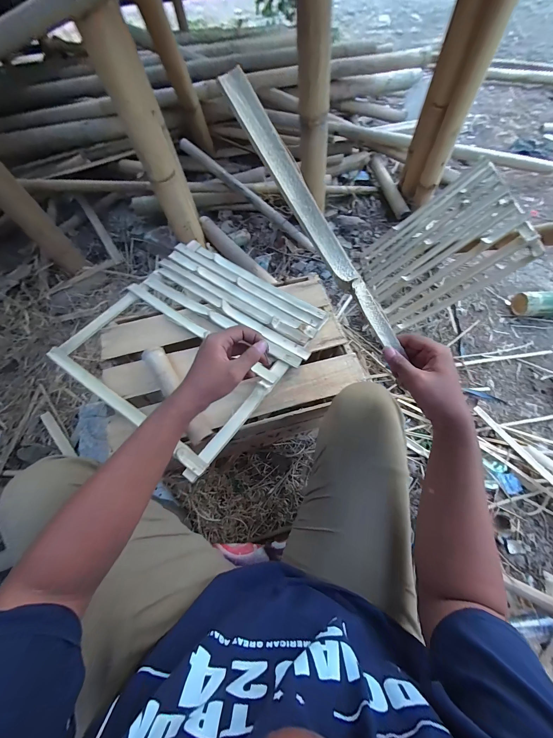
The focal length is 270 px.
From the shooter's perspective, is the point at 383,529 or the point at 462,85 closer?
the point at 383,529

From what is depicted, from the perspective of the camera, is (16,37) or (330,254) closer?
(330,254)

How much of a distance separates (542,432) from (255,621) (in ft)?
3.473

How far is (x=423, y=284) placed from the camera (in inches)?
37.95

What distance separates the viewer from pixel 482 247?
79.2 centimetres

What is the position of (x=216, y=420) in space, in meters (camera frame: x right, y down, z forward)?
(-0.134, 0.115, 0.602)

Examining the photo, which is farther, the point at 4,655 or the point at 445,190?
the point at 445,190

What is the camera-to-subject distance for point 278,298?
69.9cm

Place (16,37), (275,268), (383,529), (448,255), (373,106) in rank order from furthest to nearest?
(373,106) → (275,268) → (448,255) → (16,37) → (383,529)

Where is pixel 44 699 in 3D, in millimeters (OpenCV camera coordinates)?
(-204, 291, 239)

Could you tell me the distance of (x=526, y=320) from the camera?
1.047 meters

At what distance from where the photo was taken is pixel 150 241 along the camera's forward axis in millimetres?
1189

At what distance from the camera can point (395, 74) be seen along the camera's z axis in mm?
1375

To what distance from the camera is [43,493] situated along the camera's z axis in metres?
0.404

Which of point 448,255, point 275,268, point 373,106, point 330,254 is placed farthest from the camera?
point 373,106

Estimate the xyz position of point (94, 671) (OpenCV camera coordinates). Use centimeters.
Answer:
(-21.5, 35.8, 32.0)

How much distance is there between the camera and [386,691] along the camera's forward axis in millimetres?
228

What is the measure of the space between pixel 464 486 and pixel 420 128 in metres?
1.339

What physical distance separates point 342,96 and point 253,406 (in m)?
1.667

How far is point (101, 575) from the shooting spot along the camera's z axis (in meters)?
0.314

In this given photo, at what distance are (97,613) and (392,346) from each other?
1.687 feet

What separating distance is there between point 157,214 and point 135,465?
4.663 ft

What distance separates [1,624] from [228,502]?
583 millimetres
